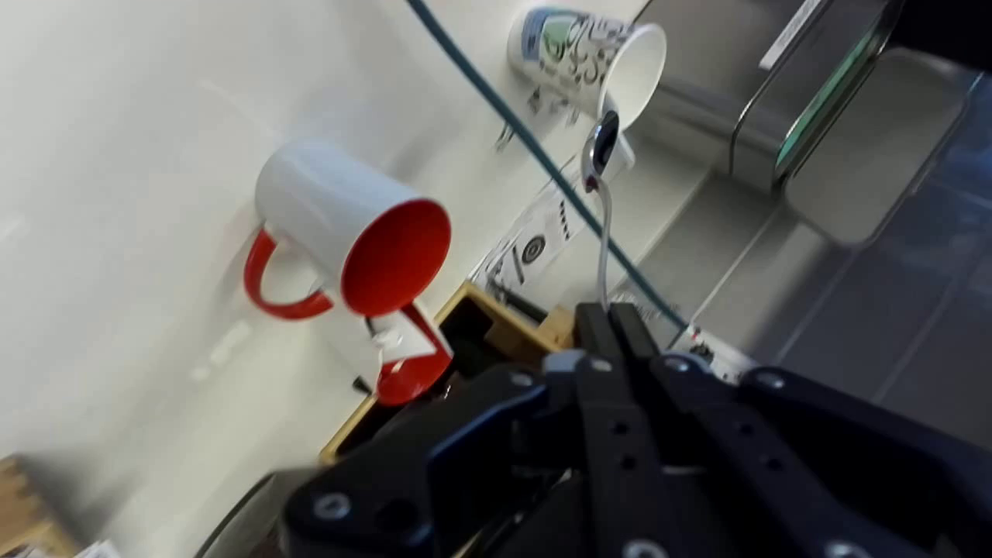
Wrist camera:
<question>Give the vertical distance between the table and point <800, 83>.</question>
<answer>181 mm.</answer>
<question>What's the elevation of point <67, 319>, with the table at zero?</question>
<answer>0 mm.</answer>
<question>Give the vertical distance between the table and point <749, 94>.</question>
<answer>148 mm.</answer>
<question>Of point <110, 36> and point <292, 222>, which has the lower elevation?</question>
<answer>Point <110, 36>.</answer>
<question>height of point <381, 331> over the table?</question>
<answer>87 mm.</answer>
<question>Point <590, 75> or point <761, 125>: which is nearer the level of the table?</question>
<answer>Point <590, 75>.</answer>
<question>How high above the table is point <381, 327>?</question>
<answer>85 mm.</answer>
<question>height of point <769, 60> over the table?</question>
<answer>146 mm.</answer>
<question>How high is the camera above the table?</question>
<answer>329 mm.</answer>
